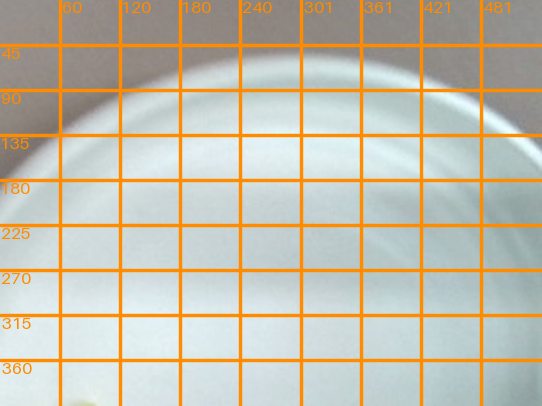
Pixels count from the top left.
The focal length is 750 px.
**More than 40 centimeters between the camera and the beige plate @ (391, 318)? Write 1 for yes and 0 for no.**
0

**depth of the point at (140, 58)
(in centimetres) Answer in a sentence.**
That's 20.5 centimeters.

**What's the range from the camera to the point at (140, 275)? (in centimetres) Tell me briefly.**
About 20.8 centimeters.

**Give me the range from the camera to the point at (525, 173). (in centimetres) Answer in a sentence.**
The camera is 20.9 centimeters from the point at (525, 173).

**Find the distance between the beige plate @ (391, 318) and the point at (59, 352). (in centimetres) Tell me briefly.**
9.8 centimeters or so.

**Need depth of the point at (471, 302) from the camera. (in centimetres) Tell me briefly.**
Somewhere near 22.8 centimeters.

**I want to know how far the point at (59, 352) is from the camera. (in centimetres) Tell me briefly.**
Roughly 20.5 centimeters from the viewpoint.

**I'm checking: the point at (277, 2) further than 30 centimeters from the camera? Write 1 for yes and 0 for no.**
0

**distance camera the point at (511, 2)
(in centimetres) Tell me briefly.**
Somewhere near 22.4 centimeters.

